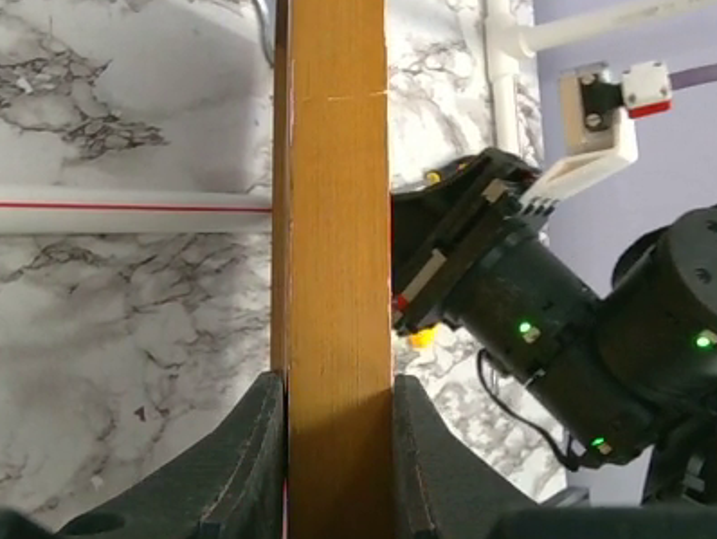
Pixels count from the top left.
Operator: When you look at this picture and think about how far things are from the camera, which would you say is nearer, the spot at pixel (x=496, y=173) or the spot at pixel (x=669, y=359)?
Robot: the spot at pixel (x=669, y=359)
Operator: Guess how far the spot at pixel (x=26, y=451) is from the lens. Roughly is fine. Spell it out.
Robot: three hundred seventy-one millimetres
Operator: what depth is the spot at pixel (x=9, y=319) at
Roughly is fine. Spell it out.
Robot: three hundred seventy-one millimetres
